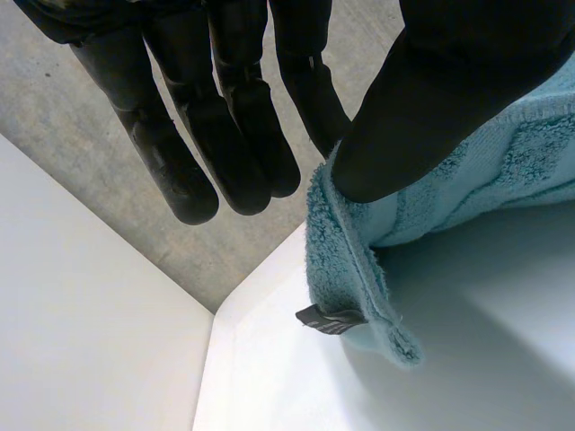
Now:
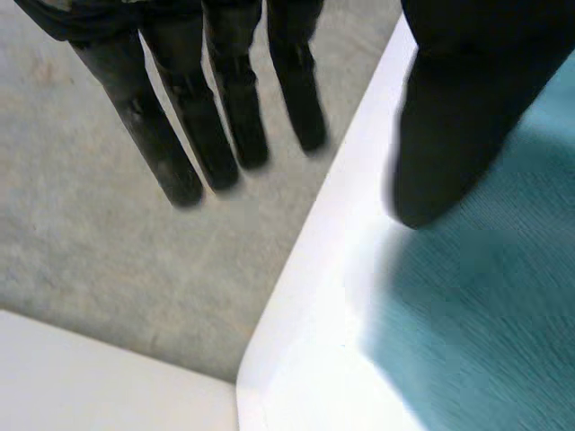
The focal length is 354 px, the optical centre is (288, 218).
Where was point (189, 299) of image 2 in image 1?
[203, 234]
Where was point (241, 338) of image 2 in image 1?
[232, 280]
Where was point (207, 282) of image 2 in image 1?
[223, 227]
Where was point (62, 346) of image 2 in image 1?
[98, 231]
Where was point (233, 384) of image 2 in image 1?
[212, 315]
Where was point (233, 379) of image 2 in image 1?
[214, 311]
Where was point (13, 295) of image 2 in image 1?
[73, 179]
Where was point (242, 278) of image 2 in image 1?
[250, 234]
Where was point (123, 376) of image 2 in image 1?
[136, 272]
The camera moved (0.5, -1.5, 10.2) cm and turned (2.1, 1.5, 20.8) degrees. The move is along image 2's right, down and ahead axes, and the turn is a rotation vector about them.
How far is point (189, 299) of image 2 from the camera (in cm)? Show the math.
Match in image 1: (203, 234)
Lens distortion: small
With the camera's turn undone = (203, 234) rotated by (-2.1, -1.5, -20.8) degrees = (207, 278)
Disparity in y = 278 − 299 = -21 px
Pixels from centre = 278 − 218 = 60 px
Depth = (focal length × move down − pixels from centre × move ahead) / disparity = (354 × (-1.5) − 60 × 10.2) / (-21) = (-531 − 612) / (-21) = -1143 / (-21) = 54.4 cm
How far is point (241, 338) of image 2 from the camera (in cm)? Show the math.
Match in image 1: (232, 280)
Lens distortion: small
With the camera's turn undone = (232, 280) rotated by (-2.1, -1.5, -20.8) degrees = (251, 311)
Disparity in y = 311 − 338 = -27 px
Pixels from centre = 311 − 218 = 93 px
Depth = (focal length × move down − pixels from centre × move ahead) / disparity = (354 × (-1.5) − 93 × 10.2) / (-27) = (-531 − 948.6) / (-27) = -1479.6 / (-27) = 54.8 cm
